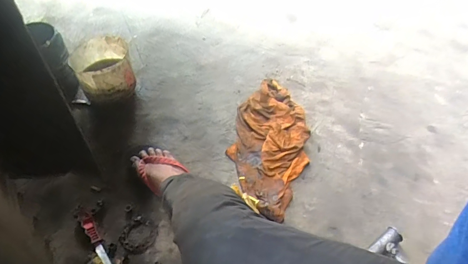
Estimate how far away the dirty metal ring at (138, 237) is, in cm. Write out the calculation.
Edge pixels: (150, 220), (127, 251)
Actual size ≈ 9.1 cm
Apparent size = √((150 − 127)² + (251 − 220)²) = 39 px
Focal length ≈ 350 px
Distance from the camera = focal length × actual size / apparent size = 350 × 9.1 / 39 = 81.7 cm
